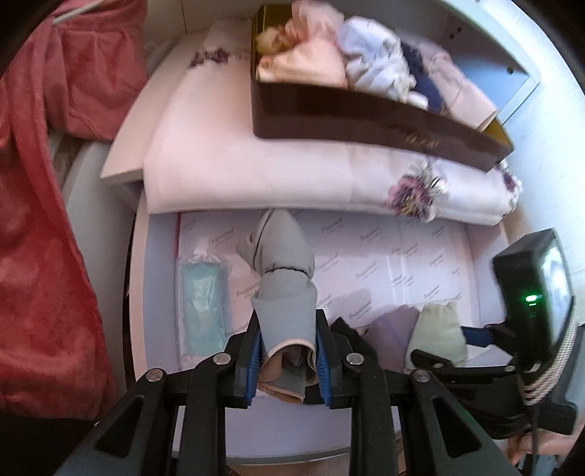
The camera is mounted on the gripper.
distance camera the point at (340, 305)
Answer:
292 mm
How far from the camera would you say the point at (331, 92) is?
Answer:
107 mm
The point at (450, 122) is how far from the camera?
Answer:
115 mm
